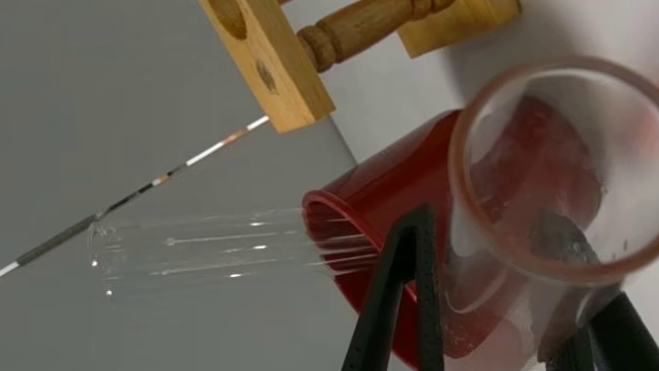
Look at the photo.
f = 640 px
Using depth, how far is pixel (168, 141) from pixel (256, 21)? around 22.2 cm
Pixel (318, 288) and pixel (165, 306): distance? around 9.5 cm
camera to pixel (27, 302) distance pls around 37.3 cm
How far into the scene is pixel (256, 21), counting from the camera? around 18.5 cm
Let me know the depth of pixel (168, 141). around 39.5 cm
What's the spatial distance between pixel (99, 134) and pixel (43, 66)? around 4.3 cm
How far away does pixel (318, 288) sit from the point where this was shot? around 42.8 cm
